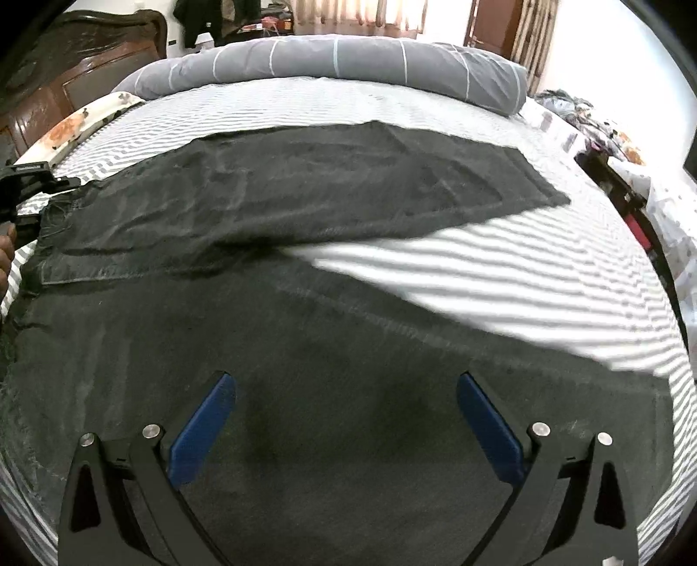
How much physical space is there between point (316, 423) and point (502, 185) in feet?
1.090

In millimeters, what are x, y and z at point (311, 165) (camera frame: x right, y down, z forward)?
(-35, -129, 243)

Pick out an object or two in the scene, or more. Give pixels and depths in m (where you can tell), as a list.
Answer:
- wooden headboard (65,65)
- striped bed (501,270): 0.191 m
- floral pillow (83,122)
- rolled grey duvet (340,65): 0.568 m

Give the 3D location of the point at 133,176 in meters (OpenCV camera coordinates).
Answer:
(-0.258, -0.144, 0.223)

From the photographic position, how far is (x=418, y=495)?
0.330 feet

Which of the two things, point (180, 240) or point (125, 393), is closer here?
point (125, 393)

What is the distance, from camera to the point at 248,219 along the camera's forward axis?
187mm

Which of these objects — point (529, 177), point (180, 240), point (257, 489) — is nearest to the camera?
point (257, 489)

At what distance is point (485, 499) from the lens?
9.7cm

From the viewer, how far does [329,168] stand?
9.55 inches

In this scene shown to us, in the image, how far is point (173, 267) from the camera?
0.155 metres

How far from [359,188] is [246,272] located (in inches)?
5.10

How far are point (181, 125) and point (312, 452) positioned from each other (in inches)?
20.83

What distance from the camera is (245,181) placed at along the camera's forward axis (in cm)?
22.0

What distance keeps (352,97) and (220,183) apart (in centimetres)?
40.6

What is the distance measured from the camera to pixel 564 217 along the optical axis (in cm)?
27.3

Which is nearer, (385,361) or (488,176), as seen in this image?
(385,361)

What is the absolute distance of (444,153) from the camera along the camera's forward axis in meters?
0.290
